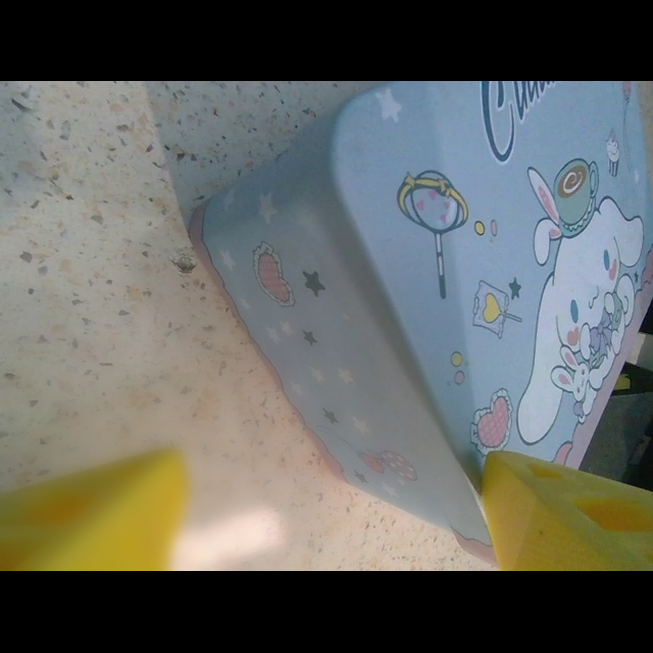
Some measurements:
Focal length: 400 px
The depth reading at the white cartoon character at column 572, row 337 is 12.6 cm.
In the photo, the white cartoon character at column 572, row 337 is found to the right of the gripper.
